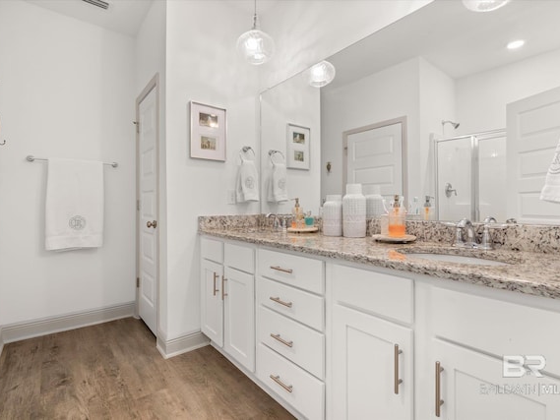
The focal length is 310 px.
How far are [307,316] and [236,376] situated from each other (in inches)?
34.6

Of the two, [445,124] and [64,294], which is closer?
[445,124]

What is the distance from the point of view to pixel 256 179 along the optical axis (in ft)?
8.09

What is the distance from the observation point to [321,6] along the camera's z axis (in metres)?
2.06

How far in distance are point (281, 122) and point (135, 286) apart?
2033mm

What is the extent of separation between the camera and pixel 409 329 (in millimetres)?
918

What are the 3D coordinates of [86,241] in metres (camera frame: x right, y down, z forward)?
(-1.63, 0.27, 2.61)

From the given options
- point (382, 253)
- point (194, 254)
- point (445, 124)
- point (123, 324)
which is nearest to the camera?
point (382, 253)

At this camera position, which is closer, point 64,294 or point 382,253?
point 382,253

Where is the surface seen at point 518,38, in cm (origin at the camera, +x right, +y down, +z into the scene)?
(95, -68, 120)

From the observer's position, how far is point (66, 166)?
2547mm

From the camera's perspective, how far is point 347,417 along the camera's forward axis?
1115 mm

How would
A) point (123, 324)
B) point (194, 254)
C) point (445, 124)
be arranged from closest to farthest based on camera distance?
point (445, 124) < point (194, 254) < point (123, 324)

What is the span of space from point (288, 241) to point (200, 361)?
3.82ft

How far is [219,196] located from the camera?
2362 mm

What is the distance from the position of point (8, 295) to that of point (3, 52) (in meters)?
1.84

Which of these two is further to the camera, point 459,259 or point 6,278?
point 6,278

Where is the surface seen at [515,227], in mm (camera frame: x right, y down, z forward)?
(929, 70, 1186)

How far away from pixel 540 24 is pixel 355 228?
1126 millimetres

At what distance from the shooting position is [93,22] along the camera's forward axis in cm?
269

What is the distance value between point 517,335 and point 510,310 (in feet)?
0.19

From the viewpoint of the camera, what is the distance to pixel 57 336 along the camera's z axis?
2.45m

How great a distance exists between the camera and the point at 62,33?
260 cm
